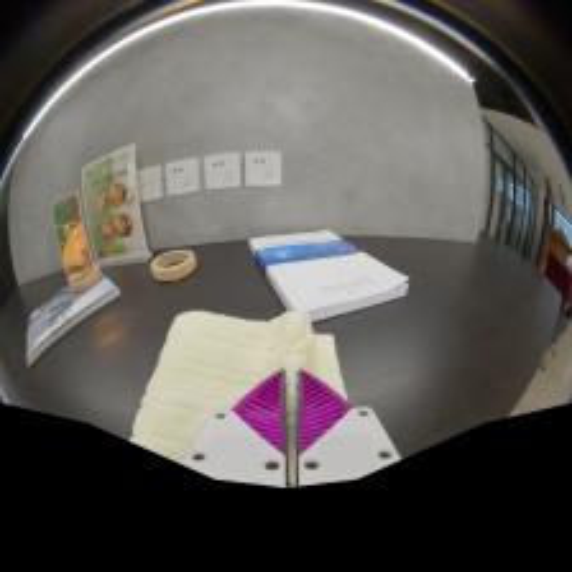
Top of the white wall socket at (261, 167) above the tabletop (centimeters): 23
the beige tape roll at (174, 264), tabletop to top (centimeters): 3
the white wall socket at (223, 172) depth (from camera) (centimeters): 48
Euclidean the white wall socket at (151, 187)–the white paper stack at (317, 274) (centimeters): 47
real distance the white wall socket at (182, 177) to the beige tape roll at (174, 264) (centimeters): 22
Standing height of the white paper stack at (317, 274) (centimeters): 3
